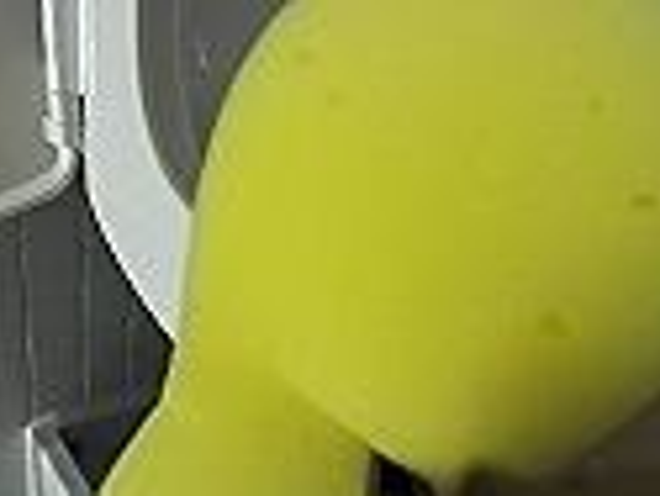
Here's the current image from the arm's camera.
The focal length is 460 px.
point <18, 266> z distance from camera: 65 centimeters
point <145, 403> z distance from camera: 90 centimeters
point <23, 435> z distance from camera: 79 centimeters
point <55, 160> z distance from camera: 35 centimeters
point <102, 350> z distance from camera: 82 centimeters
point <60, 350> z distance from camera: 76 centimeters
